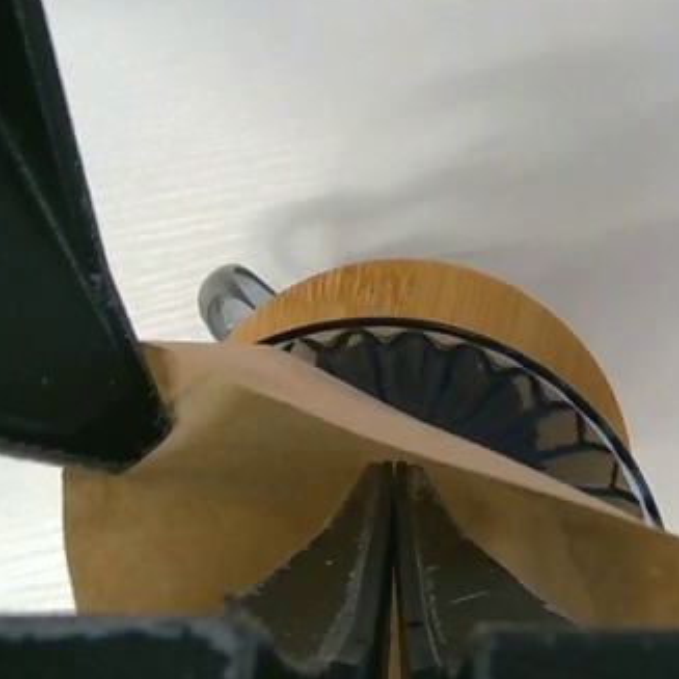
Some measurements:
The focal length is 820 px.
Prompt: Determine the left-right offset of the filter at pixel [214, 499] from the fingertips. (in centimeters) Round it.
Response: left 3

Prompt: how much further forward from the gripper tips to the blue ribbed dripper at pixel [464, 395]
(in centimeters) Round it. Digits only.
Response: 2

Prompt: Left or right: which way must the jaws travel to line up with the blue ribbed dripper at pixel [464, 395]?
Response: right

